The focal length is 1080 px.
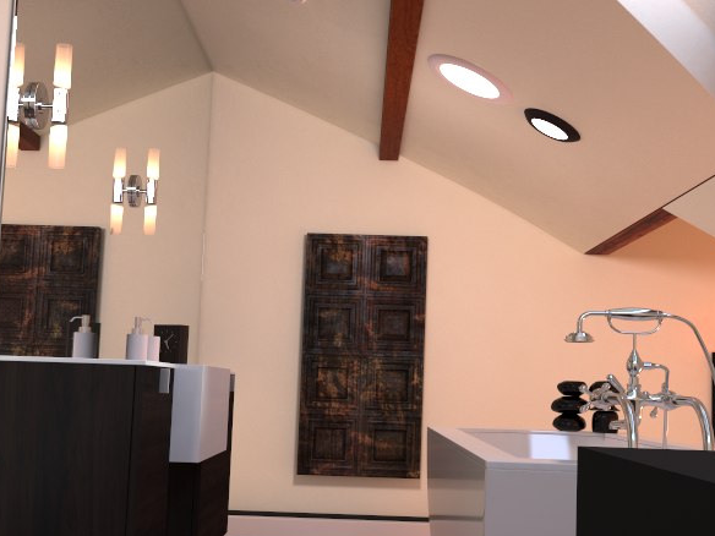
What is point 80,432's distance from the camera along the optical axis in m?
2.54

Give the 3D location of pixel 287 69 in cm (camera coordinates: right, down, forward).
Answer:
(-34, -96, 527)

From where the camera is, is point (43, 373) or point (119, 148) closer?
point (43, 373)

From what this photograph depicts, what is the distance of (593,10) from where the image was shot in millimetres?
3049

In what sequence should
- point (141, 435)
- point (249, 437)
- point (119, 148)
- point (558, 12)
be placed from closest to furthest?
1. point (141, 435)
2. point (558, 12)
3. point (119, 148)
4. point (249, 437)

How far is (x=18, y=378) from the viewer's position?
2558mm

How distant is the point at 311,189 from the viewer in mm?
5893

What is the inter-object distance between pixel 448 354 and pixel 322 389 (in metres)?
0.70

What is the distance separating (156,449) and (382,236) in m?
3.18

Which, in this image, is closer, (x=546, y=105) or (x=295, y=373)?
(x=546, y=105)

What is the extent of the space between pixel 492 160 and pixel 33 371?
9.79ft

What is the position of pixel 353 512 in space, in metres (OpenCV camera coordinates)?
(-0.02, 1.29, 5.69)

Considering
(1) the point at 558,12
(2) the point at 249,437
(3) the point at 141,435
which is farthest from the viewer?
(2) the point at 249,437

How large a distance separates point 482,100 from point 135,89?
1.35m

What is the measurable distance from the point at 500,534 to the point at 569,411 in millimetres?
2074

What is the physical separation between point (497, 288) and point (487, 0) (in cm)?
266

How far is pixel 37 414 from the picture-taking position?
8.36ft

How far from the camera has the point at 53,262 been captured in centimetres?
303

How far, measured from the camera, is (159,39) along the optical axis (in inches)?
176

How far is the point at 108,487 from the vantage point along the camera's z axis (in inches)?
99.7

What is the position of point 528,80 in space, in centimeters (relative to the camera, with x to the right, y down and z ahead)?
(60, -66, 383)

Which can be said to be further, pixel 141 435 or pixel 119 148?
pixel 119 148

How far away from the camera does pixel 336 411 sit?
18.6ft
